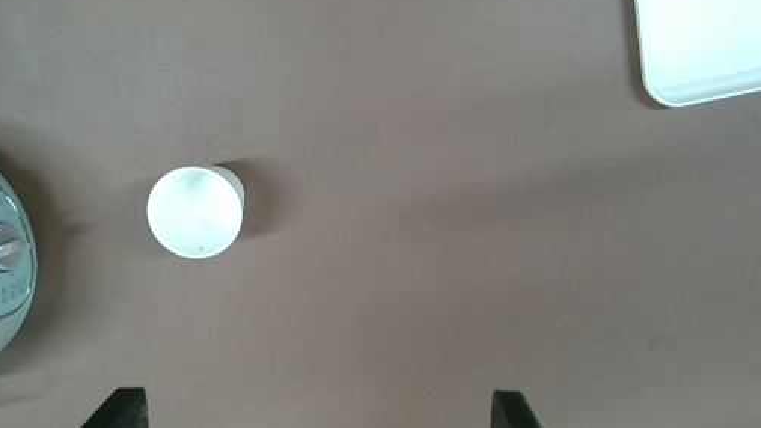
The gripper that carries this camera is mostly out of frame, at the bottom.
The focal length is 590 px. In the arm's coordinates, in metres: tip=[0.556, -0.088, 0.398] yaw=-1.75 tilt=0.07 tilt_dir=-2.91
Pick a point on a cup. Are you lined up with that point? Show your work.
Cup: pixel (195, 202)
Going straight down, the gripper lands at: (333, 201)
Error right in the picture ≈ -0.112 m
Error up in the picture ≈ 0.014 m
Picture right, in the arm's axes = (cos(yaw), sin(yaw)) = (cos(-1.75), sin(-1.75)) = (-0.178, -0.984)
Picture up, in the arm's axes = (-sin(yaw), cos(yaw)) = (0.984, -0.178)
Move = error right × picture right + error up × picture up = -0.112 × (-0.178, -0.984) + 0.014 × (0.984, -0.178) = (0.034, 0.108) m
Target = tip + move = (0.556, -0.088) + (0.034, 0.108) = (0.590, 0.020) m
Length of the move = √(0.034² + 0.108²) = 0.113 m
Lined up (within 0.02 m)? 0.113 ≥ 0.02, so no
